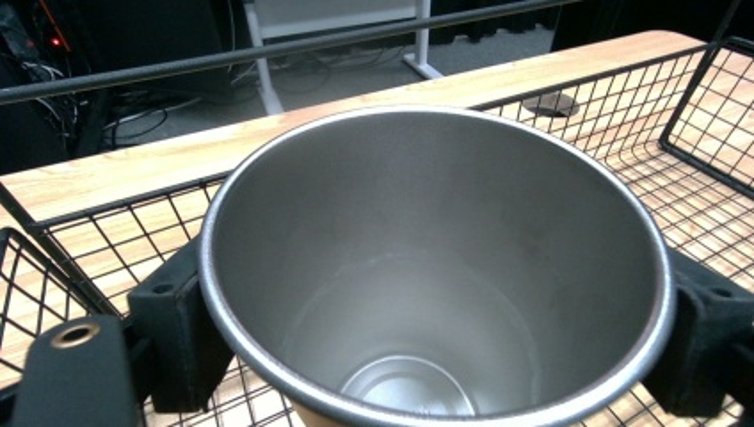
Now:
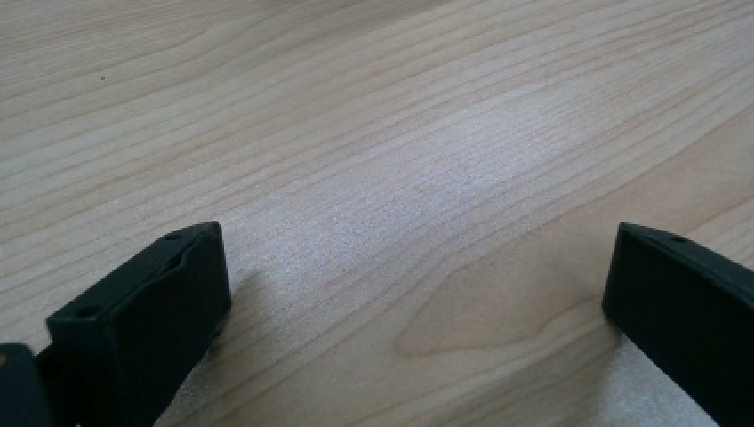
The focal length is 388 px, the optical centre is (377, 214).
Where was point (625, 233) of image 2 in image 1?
on the gripper
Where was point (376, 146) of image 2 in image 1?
out of view
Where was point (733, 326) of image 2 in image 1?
on the gripper
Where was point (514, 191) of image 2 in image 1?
out of view
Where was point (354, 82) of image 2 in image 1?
out of view
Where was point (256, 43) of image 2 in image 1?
out of view
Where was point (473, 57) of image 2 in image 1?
out of view
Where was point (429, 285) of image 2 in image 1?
out of view
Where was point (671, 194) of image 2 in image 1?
out of view
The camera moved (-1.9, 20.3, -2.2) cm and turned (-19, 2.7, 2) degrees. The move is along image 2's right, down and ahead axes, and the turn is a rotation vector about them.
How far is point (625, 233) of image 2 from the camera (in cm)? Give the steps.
Same point in image 1: it moves with the camera, so can't triangulate
Depth by eye: about 7.8 cm
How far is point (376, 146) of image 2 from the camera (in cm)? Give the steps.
Same point in image 1: out of view, so can't triangulate
Depth by eye: about 11.8 cm
